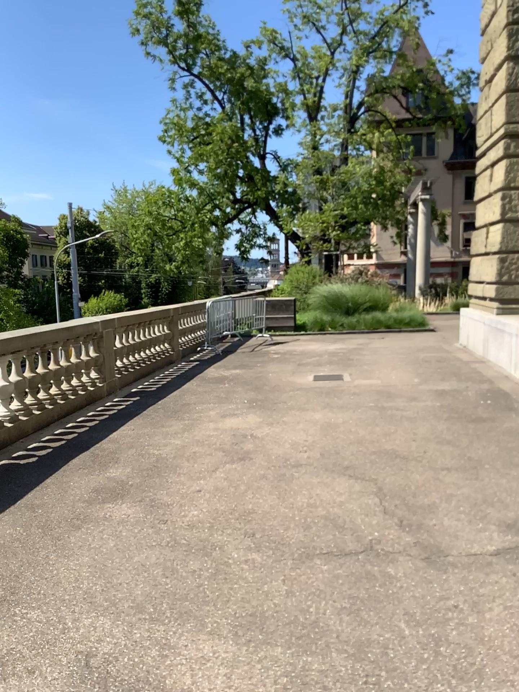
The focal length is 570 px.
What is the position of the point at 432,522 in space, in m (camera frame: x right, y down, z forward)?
(1.06, 1.11, 3.49)

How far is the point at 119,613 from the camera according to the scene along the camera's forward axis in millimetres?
2695

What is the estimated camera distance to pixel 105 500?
13.6ft

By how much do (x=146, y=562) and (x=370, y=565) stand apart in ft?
4.01

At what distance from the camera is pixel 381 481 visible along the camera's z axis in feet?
13.7

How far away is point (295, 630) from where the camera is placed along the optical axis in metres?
2.48

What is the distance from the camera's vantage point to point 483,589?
2725mm

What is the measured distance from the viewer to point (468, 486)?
4.02 meters

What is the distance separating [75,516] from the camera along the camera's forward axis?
3865 millimetres

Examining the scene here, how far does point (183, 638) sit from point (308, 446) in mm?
2655

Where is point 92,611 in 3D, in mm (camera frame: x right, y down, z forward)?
(-791, 1294, 2727)

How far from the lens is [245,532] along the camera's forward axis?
11.4 feet

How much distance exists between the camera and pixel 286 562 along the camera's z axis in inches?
121

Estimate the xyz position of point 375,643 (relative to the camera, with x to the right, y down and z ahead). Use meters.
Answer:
(0.48, 1.25, 2.36)

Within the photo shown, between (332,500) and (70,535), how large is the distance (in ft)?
5.59
